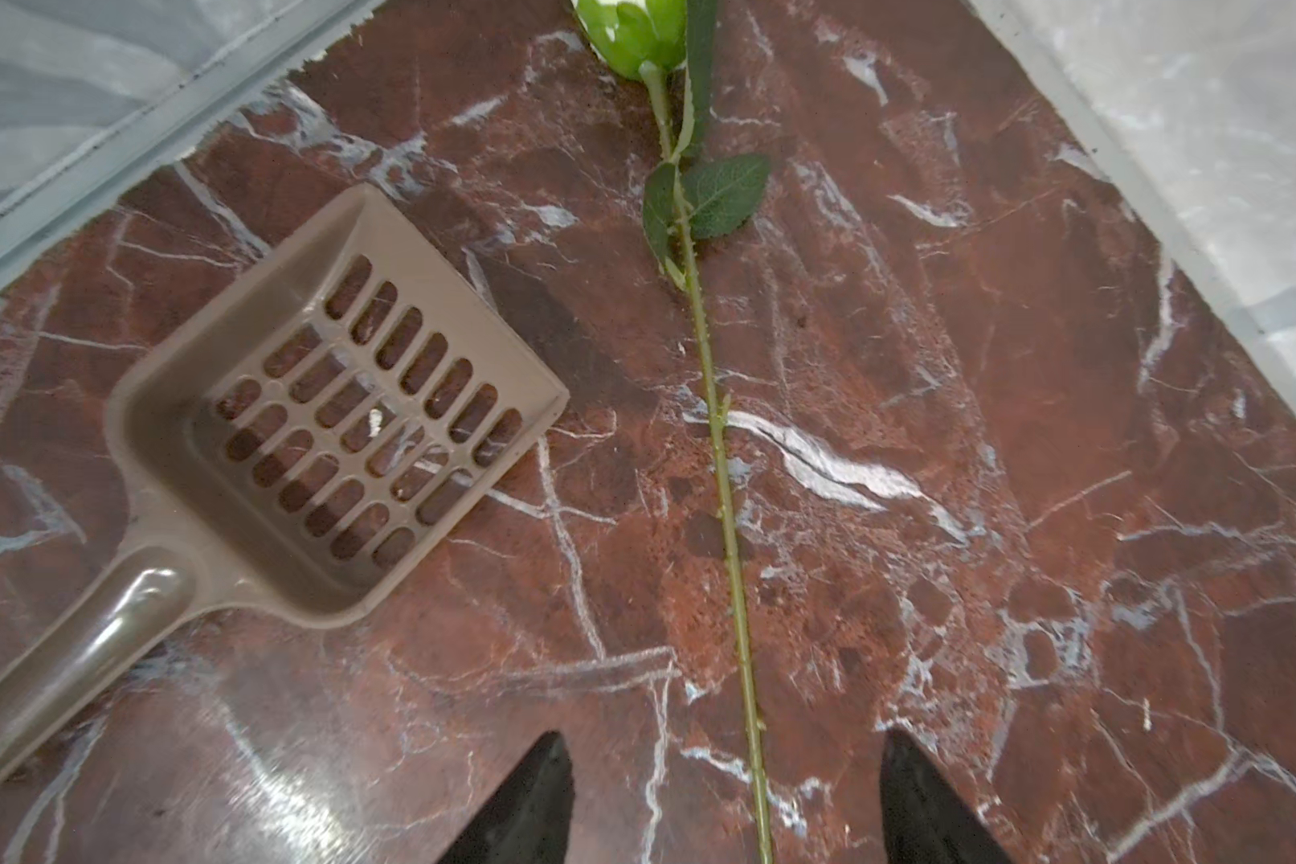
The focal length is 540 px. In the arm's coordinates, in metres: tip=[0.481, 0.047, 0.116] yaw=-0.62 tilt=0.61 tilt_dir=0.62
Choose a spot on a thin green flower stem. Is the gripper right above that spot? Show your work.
Thin green flower stem: at (654, 77)
Spot straight below the gripper: (653, 640)
Gap right in the image ≈ -0.005 m
Gap up in the image ≈ 0.179 m
Image right, in the arm's axes = (cos(yaw), sin(yaw)) = (cos(-0.62), sin(-0.62)) = (0.814, -0.581)
Image up, in the arm's axes = (-sin(yaw), cos(yaw)) = (0.581, 0.814)
Move = gap right × image right + gap up × image up = -0.005 × (0.814, -0.581) + 0.179 × (0.581, 0.814) = (0.100, 0.149) m
New position = tip + move = (0.481, 0.047) + (0.100, 0.149) = (0.581, 0.196) m
Length of the move = √(0.100² + 0.149²) = 0.179 m
Lined up (within 0.02 m)? 0.179 ≥ 0.02, so no
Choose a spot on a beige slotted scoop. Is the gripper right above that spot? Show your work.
Beige slotted scoop: at (343, 402)
Spot straight below the gripper: (653, 640)
Gap right in the image ≈ -0.102 m
Gap up in the image ≈ 0.076 m
Image right, in the arm's axes = (cos(yaw), sin(yaw)) = (cos(-0.62), sin(-0.62)) = (0.814, -0.581)
Image up, in the arm's axes = (-sin(yaw), cos(yaw)) = (0.581, 0.814)
Move = gap right × image right + gap up × image up = -0.102 × (0.814, -0.581) + 0.076 × (0.581, 0.814) = (-0.039, 0.121) m
New position = tip + move = (0.481, 0.047) + (-0.039, 0.121) = (0.442, 0.168) m
Length of the move = √((-0.039)² + 0.121²) = 0.127 m
Lined up (within 0.02 m)? 0.127 ≥ 0.02, so no
